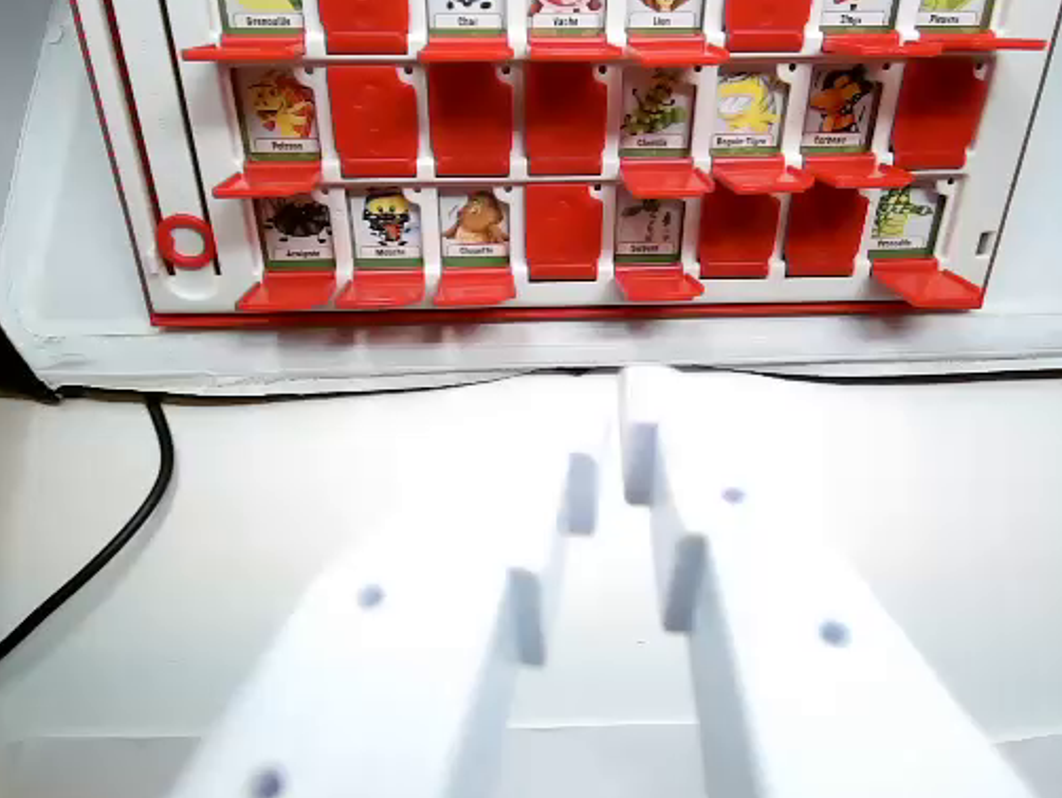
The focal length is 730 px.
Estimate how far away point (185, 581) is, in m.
0.258
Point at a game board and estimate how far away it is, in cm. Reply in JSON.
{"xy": [574, 92], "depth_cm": 24.3}
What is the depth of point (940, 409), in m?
0.288
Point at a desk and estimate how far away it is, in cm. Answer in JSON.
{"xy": [955, 492], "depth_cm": 27.5}
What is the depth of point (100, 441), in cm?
27.6
